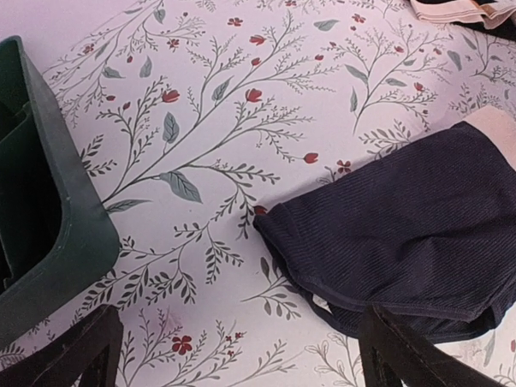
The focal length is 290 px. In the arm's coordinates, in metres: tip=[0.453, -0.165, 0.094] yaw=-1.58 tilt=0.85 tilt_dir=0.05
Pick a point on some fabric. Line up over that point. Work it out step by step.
Fabric: pixel (405, 235)
Going straight down, the gripper lands at: (250, 311)
Gap right in the image ≈ 0.110 m
Gap up in the image ≈ 0.044 m
Image right, in the arm's axes = (cos(yaw), sin(yaw)) = (cos(-1.58), sin(-1.58)) = (-0.009, -1.000)
Image up, in the arm's axes = (-sin(yaw), cos(yaw)) = (1.000, -0.009)
Move = gap right × image right + gap up × image up = 0.110 × (-0.009, -1.000) + 0.044 × (1.000, -0.009) = (0.043, -0.110) m
Goal = tip + move = (0.453, -0.165) + (0.043, -0.110) = (0.496, -0.275) m
Length of the move = √(0.043² + (-0.110)²) = 0.118 m
Lined up before moving (within 0.02 m)? 0.118 ≥ 0.02, so no
